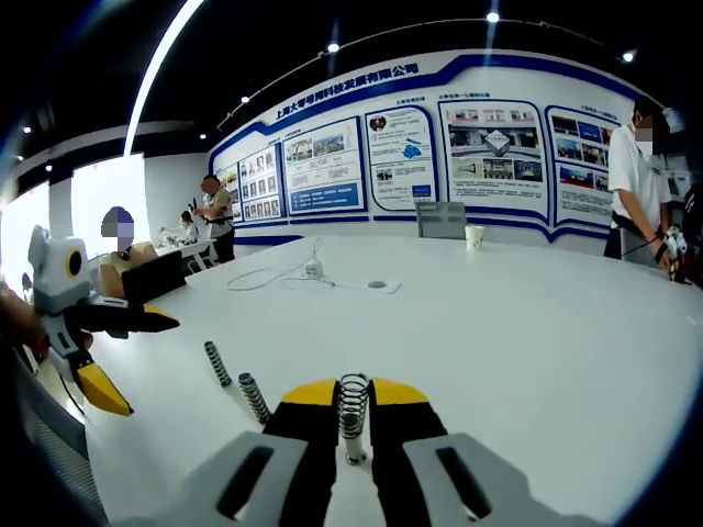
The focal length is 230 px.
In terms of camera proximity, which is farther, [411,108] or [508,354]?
[411,108]

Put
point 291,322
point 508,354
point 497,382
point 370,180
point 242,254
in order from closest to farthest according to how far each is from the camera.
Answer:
1. point 497,382
2. point 508,354
3. point 291,322
4. point 370,180
5. point 242,254

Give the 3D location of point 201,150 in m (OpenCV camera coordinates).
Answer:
(-3.238, -2.541, 3.555)

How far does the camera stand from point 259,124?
274.4 centimetres

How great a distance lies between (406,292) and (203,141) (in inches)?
209.64

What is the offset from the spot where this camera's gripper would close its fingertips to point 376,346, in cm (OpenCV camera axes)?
(2.2, 3.5, 16.3)

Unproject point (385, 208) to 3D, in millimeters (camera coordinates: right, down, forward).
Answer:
(294, -646, 2262)

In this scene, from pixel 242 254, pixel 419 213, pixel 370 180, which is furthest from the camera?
pixel 242 254

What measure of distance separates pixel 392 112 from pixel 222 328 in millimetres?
2322

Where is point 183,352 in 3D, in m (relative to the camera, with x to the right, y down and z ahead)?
(-0.267, 0.126, 0.270)

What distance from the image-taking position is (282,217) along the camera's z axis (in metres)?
3.06

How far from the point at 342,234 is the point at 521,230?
1.91 meters

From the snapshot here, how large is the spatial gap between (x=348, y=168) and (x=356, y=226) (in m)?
0.65

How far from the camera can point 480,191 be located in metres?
1.73

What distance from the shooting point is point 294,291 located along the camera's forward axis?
0.50 metres

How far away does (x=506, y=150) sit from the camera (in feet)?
4.80

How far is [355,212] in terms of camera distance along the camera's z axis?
245.6 centimetres

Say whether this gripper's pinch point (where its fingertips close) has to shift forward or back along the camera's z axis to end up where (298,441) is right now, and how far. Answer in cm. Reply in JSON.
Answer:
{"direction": "back", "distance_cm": 7.4}

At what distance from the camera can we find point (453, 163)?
1.76 meters

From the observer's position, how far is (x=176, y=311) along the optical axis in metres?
0.41

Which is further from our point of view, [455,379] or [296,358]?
[296,358]

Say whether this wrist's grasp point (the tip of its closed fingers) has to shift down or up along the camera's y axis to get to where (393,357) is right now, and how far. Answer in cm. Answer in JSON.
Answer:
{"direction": "down", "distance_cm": 4.1}

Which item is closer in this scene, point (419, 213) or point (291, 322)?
point (291, 322)

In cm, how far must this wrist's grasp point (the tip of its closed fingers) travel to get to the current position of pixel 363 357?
14.9

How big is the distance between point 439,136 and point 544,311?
197.2 centimetres

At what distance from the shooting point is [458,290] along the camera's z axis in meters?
0.43

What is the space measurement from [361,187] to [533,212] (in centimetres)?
171.4
